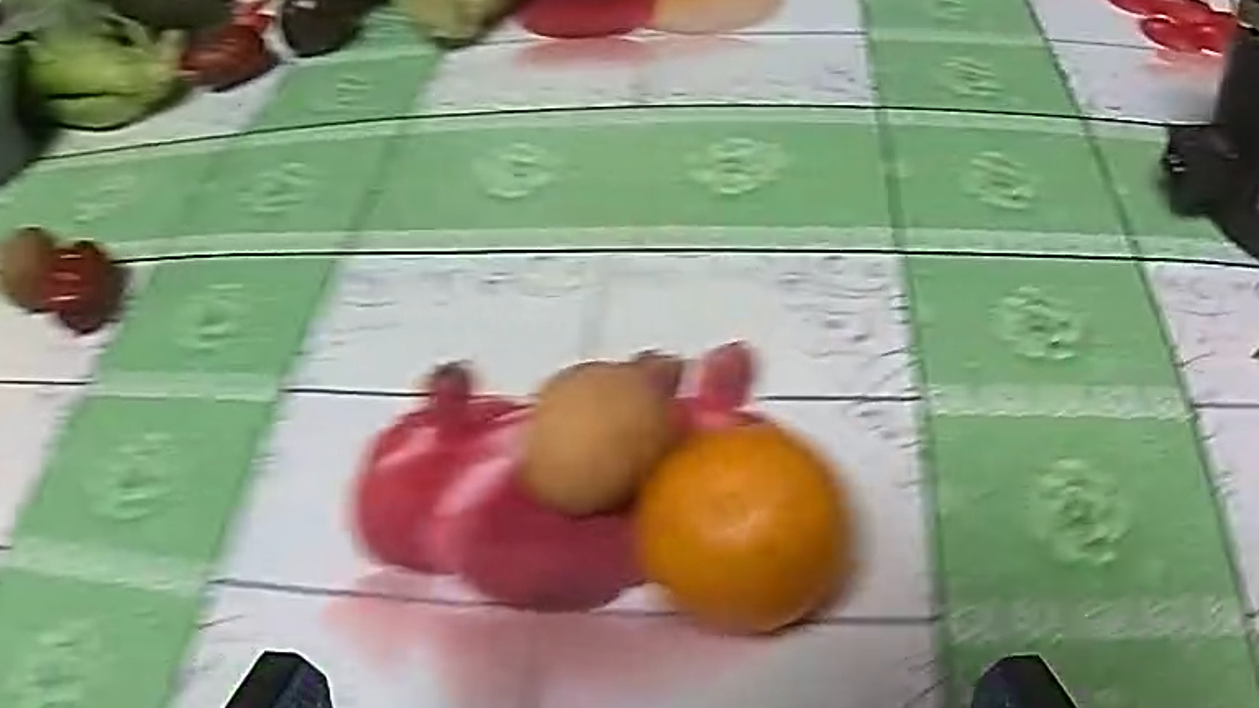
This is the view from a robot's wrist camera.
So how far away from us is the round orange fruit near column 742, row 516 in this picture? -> 15.0 cm
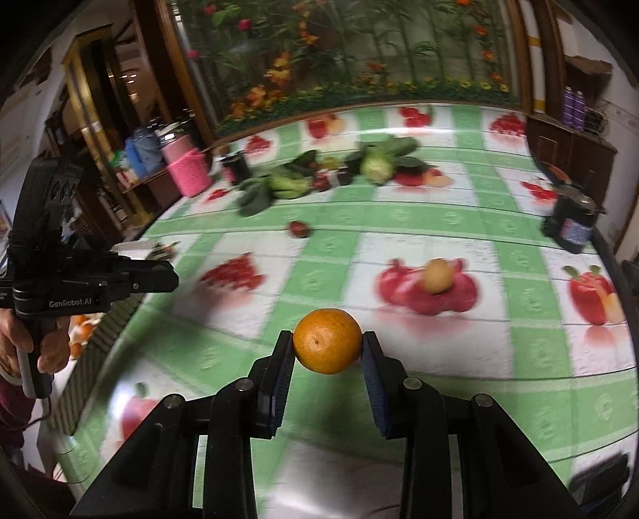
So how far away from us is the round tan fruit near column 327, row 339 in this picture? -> 10.4 cm
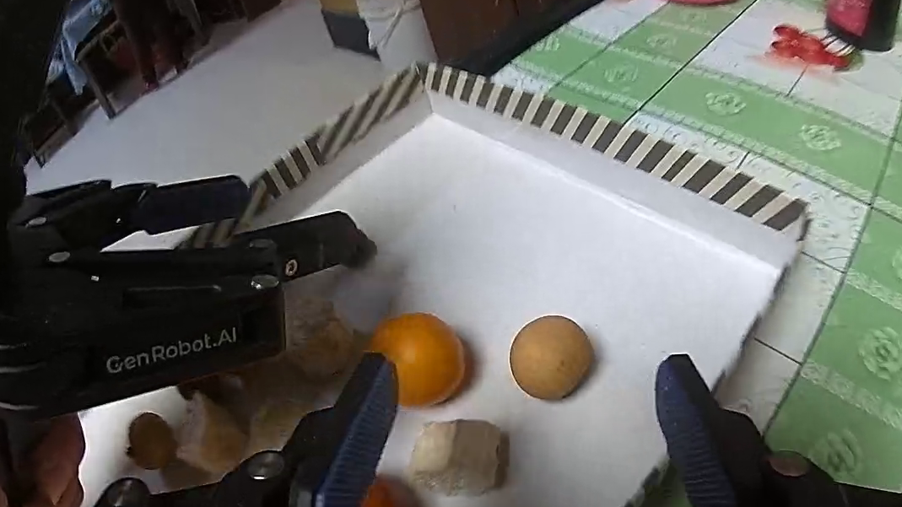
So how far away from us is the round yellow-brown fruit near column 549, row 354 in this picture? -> 16.2 cm
